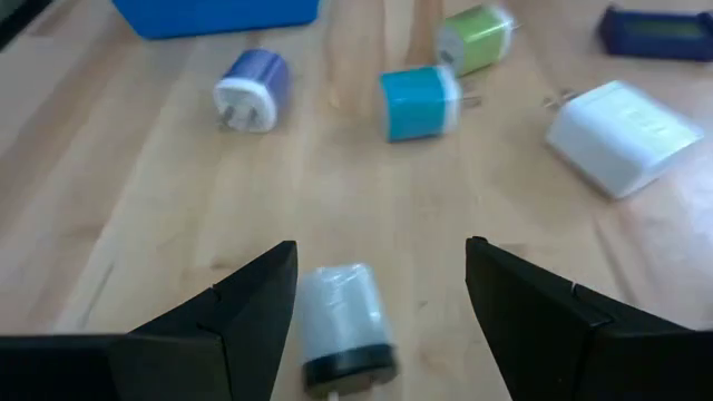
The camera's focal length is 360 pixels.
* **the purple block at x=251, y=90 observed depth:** 177 millimetres
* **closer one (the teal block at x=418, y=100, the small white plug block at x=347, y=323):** The small white plug block
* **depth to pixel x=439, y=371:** 127 millimetres
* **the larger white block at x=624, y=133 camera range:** 153 millimetres
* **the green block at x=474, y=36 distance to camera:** 202 millimetres
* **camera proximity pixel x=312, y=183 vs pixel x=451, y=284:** Pixel x=451, y=284
